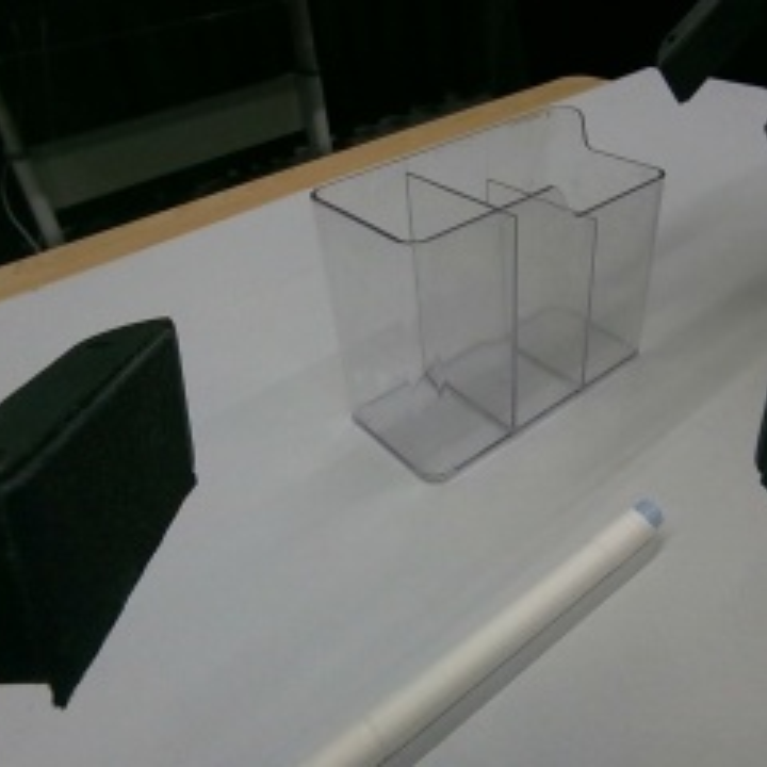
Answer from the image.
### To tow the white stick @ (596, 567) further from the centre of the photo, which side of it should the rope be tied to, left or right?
Right

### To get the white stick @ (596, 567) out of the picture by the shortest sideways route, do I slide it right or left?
Right

